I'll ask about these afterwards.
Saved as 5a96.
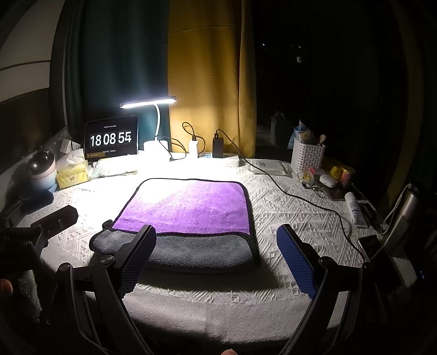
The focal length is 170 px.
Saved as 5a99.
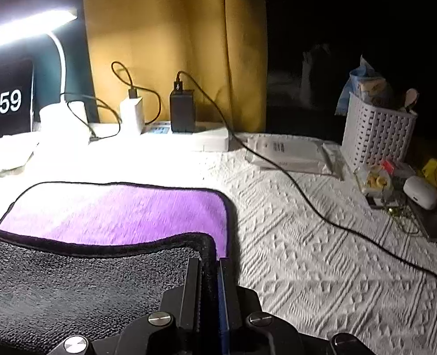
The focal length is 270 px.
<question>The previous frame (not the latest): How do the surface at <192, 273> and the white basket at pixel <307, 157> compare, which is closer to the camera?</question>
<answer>The surface at <192, 273></answer>
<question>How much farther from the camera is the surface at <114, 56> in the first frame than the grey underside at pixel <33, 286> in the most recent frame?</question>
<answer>33.5 cm</answer>
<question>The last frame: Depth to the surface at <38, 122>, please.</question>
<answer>47.5 cm</answer>
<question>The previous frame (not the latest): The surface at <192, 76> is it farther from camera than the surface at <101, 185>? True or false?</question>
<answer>True</answer>
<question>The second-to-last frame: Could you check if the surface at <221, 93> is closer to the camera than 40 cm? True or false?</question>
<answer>False</answer>
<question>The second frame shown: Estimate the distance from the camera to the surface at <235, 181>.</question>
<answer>38.0 cm</answer>
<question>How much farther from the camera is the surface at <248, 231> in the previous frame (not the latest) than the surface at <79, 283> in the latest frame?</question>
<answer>18.8 cm</answer>
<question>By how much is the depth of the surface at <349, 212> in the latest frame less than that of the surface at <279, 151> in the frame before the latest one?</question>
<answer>31.8 cm</answer>
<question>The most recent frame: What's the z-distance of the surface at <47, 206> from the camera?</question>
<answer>30.4 cm</answer>
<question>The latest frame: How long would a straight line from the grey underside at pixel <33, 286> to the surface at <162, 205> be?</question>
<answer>20.3 cm</answer>
